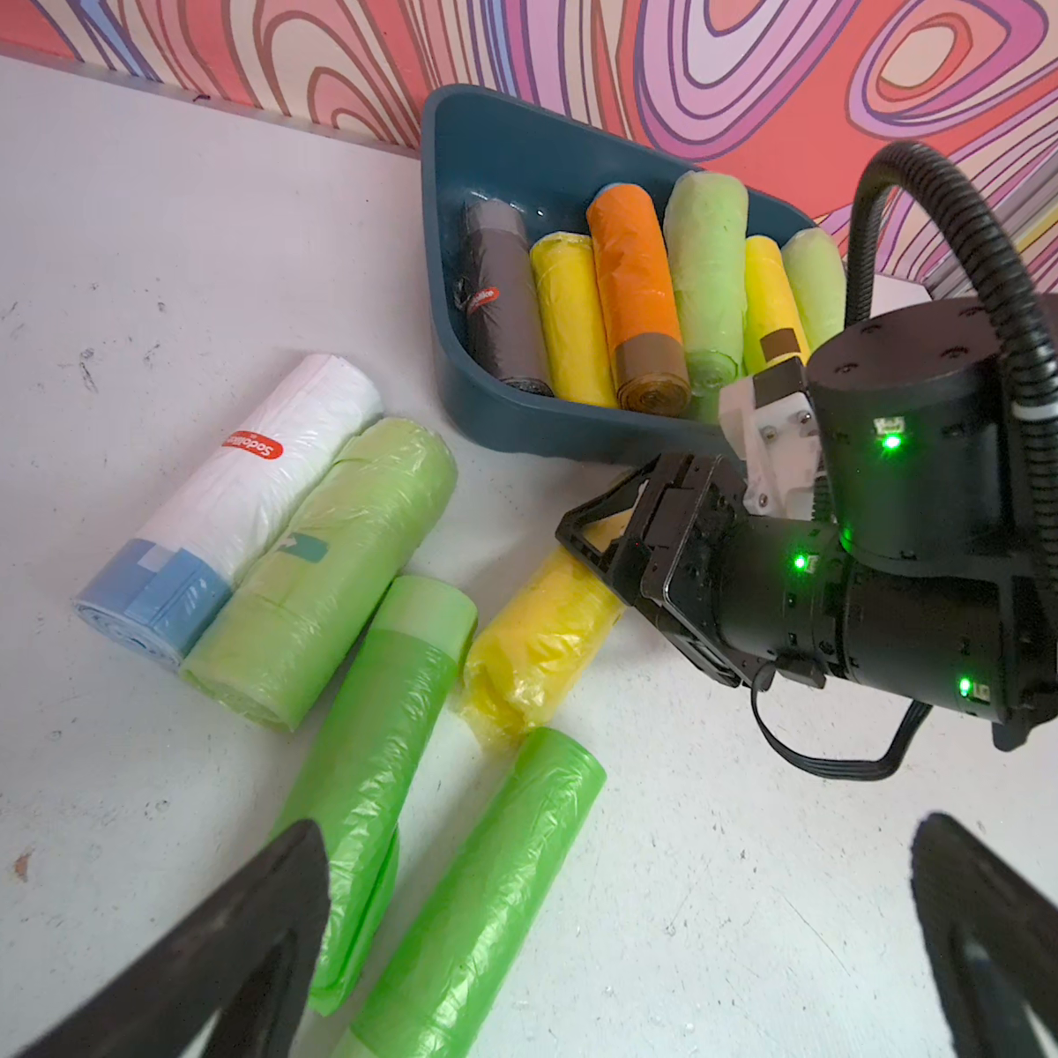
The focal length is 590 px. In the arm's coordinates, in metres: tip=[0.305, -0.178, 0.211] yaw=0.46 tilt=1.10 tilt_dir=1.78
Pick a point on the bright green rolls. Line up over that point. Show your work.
Bright green rolls: at (487, 881)
Going straight down, the gripper lands at: (401, 900)
Offset right in the picture ~ 0.025 m
Offset up in the picture ~ 0.005 m
Picture right, in the arm's axes = (cos(yaw), sin(yaw)) = (cos(0.46), sin(0.46)) = (0.896, 0.444)
Picture up, in the arm's axes = (-sin(yaw), cos(yaw)) = (-0.444, 0.896)
Move = offset right * picture right + offset up * picture up = 0.025 * (0.896, 0.444) + 0.005 * (-0.444, 0.896) = (0.020, 0.016) m
New position = tip + move = (0.305, -0.178) + (0.020, 0.016) = (0.325, -0.162) m
Length of the move = sqrt(0.020**2 + 0.016**2) = 0.026 m
Lined up to begin with (within 0.02 m)? 0.026 >= 0.02, so no
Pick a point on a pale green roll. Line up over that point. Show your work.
Pale green roll: at (324, 560)
Going straight down, the gripper lands at: (401, 900)
Offset right in the picture ~ -0.060 m
Offset up in the picture ~ 0.109 m
Picture right, in the arm's axes = (cos(yaw), sin(yaw)) = (cos(0.46), sin(0.46)) = (0.896, 0.444)
Picture up, in the arm's axes = (-sin(yaw), cos(yaw)) = (-0.444, 0.896)
Move = offset right * picture right + offset up * picture up = -0.060 * (0.896, 0.444) + 0.109 * (-0.444, 0.896) = (-0.102, 0.071) m
New position = tip + move = (0.305, -0.178) + (-0.102, 0.071) = (0.203, -0.107) m
Length of the move = sqrt((-0.102)**2 + 0.071**2) = 0.124 m
Lined up to begin with (within 0.02 m)? 0.124 >= 0.02, so no
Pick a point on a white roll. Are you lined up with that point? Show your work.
White roll: at (257, 493)
Going straight down, the gripper lands at: (401, 900)
Offset right in the picture ~ -0.092 m
Offset up in the picture ~ 0.136 m
Picture right, in the arm's axes = (cos(yaw), sin(yaw)) = (cos(0.46), sin(0.46)) = (0.896, 0.444)
Picture up, in the arm's axes = (-sin(yaw), cos(yaw)) = (-0.444, 0.896)
Move = offset right * picture right + offset up * picture up = -0.092 * (0.896, 0.444) + 0.136 * (-0.444, 0.896) = (-0.143, 0.081) m
New position = tip + move = (0.305, -0.178) + (-0.143, 0.081) = (0.162, -0.097) m
Length of the move = sqrt((-0.143)**2 + 0.081**2) = 0.164 m
Lined up (within 0.02 m)? 0.164 >= 0.02, so no
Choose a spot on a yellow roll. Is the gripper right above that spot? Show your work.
Yellow roll: at (542, 639)
Going straight down, the gripper lands at: (401, 900)
Offset right in the picture ~ 0.035 m
Offset up in the picture ~ 0.092 m
Picture right, in the arm's axes = (cos(yaw), sin(yaw)) = (cos(0.46), sin(0.46)) = (0.896, 0.444)
Picture up, in the arm's axes = (-sin(yaw), cos(yaw)) = (-0.444, 0.896)
Move = offset right * picture right + offset up * picture up = 0.035 * (0.896, 0.444) + 0.092 * (-0.444, 0.896) = (-0.009, 0.098) m
New position = tip + move = (0.305, -0.178) + (-0.009, 0.098) = (0.296, -0.080) m
Length of the move = sqrt((-0.009)**2 + 0.098**2) = 0.098 m
Lined up (within 0.02 m)? 0.098 >= 0.02, so no
